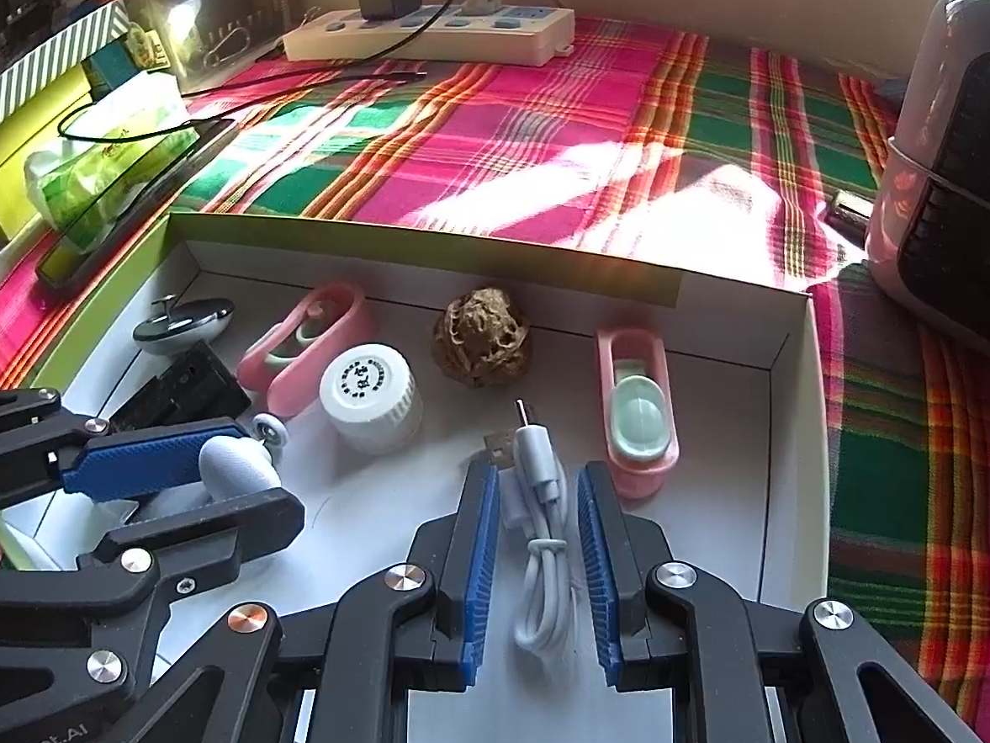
Quick check: is the walnut too wide for fingers that open to 4 cm?
=> no
From the camera's view, to reach the plaid cloth at x=660, y=161, which way must the walnut travel horizontally?
=> right
The plaid cloth at x=660, y=161 is fixed in place. Closer to the camera or farther from it: which way does the walnut have to go to reach it?
=> farther
vertically in the picture, does the plaid cloth at x=660, y=161 go down or up to reach the walnut?
=> down
